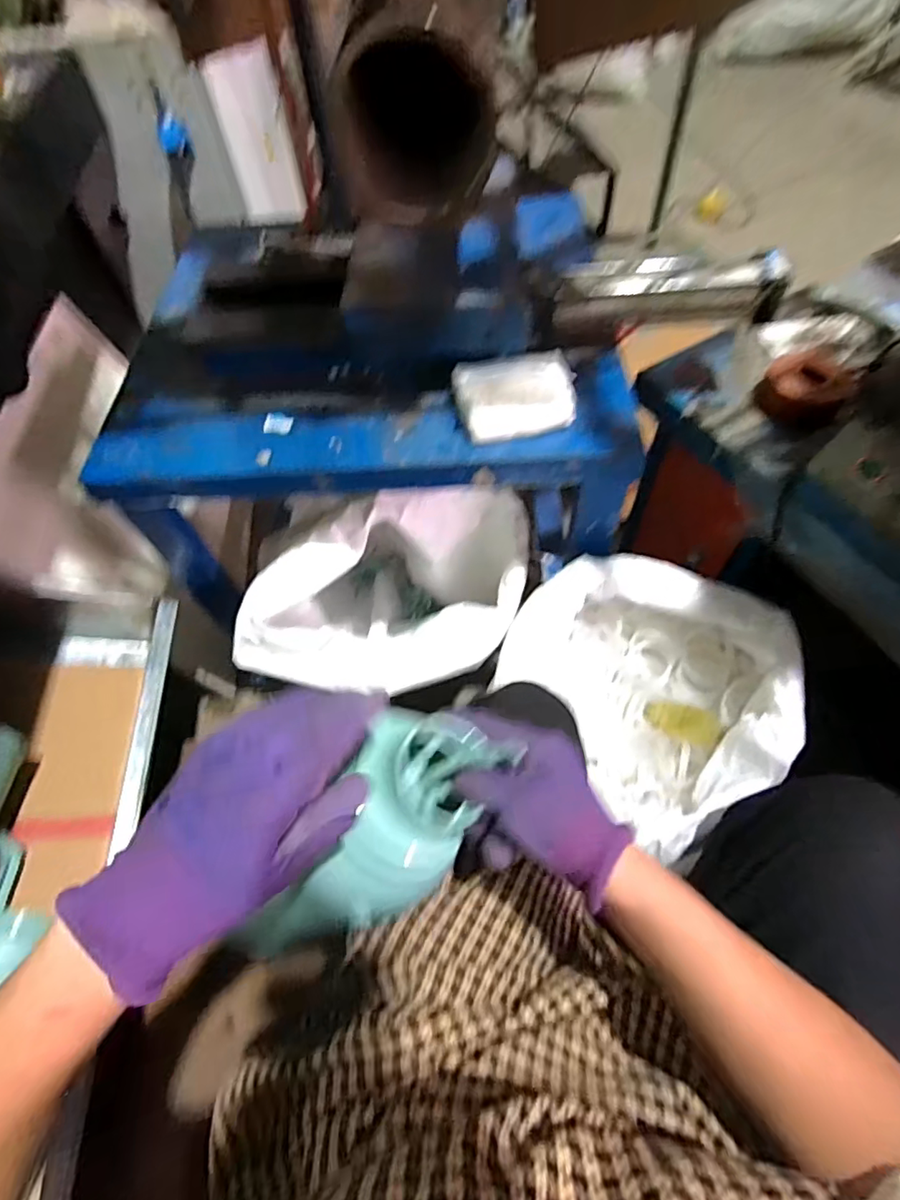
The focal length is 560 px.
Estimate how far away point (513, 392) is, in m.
0.609
